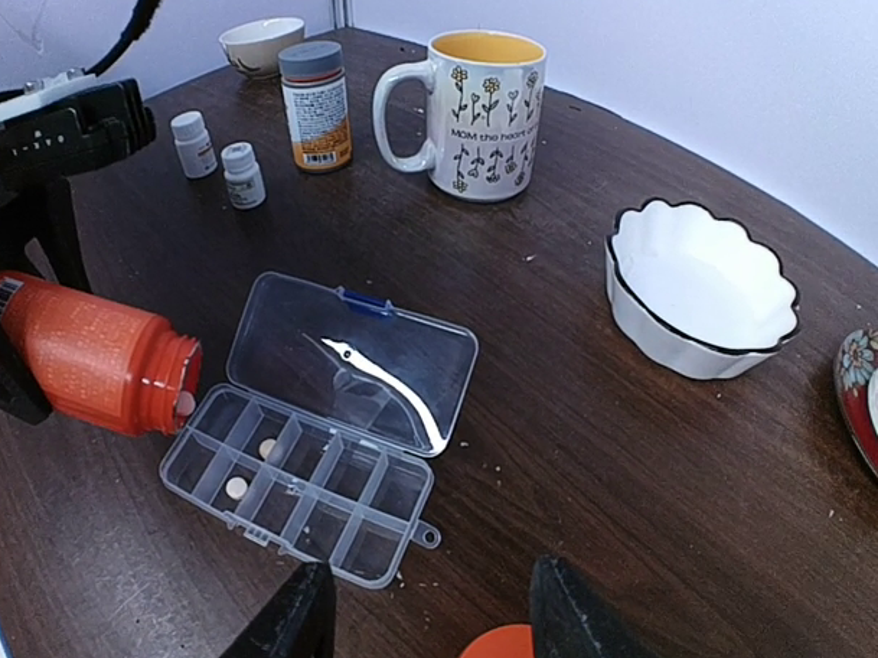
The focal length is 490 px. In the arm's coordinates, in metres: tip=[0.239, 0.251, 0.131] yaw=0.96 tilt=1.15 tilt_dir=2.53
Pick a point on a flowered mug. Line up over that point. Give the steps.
Flowered mug: at (482, 78)
Where the gripper would land: (435, 640)
Offset right in the picture ≈ 0.040 m
Offset up in the picture ≈ 0.297 m
Picture right, in the arm's axes = (cos(yaw), sin(yaw)) = (cos(0.96), sin(0.96)) = (0.574, 0.819)
Picture up, in the arm's axes = (-sin(yaw), cos(yaw)) = (-0.819, 0.574)
Move = offset right · picture right + offset up · picture up = 0.040 · (0.574, 0.819) + 0.297 · (-0.819, 0.574) = (-0.220, 0.203) m
New position = tip + move = (0.239, 0.251) + (-0.220, 0.203) = (0.019, 0.454) m
Distance to move = √((-0.220)² + 0.203²) = 0.299 m
Lined up to begin with (within 0.02 m)? 0.299 ≥ 0.02, so no
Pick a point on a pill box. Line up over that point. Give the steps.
Pill box: at (345, 377)
Where the gripper would land: (435, 640)
Offset right in the picture ≈ -0.048 m
Offset up in the picture ≈ 0.141 m
Picture right, in the arm's axes = (cos(yaw), sin(yaw)) = (cos(0.96), sin(0.96)) = (0.574, 0.819)
Picture up, in the arm's axes = (-sin(yaw), cos(yaw)) = (-0.819, 0.574)
Move = offset right · picture right + offset up · picture up = -0.048 · (0.574, 0.819) + 0.141 · (-0.819, 0.574) = (-0.143, 0.042) m
New position = tip + move = (0.239, 0.251) + (-0.143, 0.042) = (0.096, 0.293) m
Distance to move = √((-0.143)² + 0.042²) = 0.149 m
Lined up to begin with (within 0.02 m)? 0.149 ≥ 0.02, so no
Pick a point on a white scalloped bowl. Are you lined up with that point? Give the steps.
White scalloped bowl: at (702, 297)
Where the gripper would land: (435, 640)
Offset right in the picture ≈ 0.193 m
Offset up in the picture ≈ 0.195 m
Picture right, in the arm's axes = (cos(yaw), sin(yaw)) = (cos(0.96), sin(0.96)) = (0.574, 0.819)
Picture up, in the arm's axes = (-sin(yaw), cos(yaw)) = (-0.819, 0.574)
Move = offset right · picture right + offset up · picture up = 0.193 · (0.574, 0.819) + 0.195 · (-0.819, 0.574) = (-0.049, 0.270) m
New position = tip + move = (0.239, 0.251) + (-0.049, 0.270) = (0.190, 0.521) m
Distance to move = √((-0.049)² + 0.270²) = 0.274 m
Lined up (within 0.02 m)? 0.274 ≥ 0.02, so no
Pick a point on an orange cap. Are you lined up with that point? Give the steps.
Orange cap: at (505, 651)
Where the gripper would land: (435, 640)
Offset right in the picture ≈ 0.030 m
Offset up in the picture ≈ -0.007 m
Picture right, in the arm's axes = (cos(yaw), sin(yaw)) = (cos(0.96), sin(0.96)) = (0.574, 0.819)
Picture up, in the arm's axes = (-sin(yaw), cos(yaw)) = (-0.819, 0.574)
Move = offset right · picture right + offset up · picture up = 0.030 · (0.574, 0.819) + (-0.007) · (-0.819, 0.574) = (0.023, 0.021) m
New position = tip + move = (0.239, 0.251) + (0.023, 0.021) = (0.262, 0.272) m
Distance to move = √(0.023² + 0.021²) = 0.031 m
Lined up (within 0.02 m)? 0.031 ≥ 0.02, so no
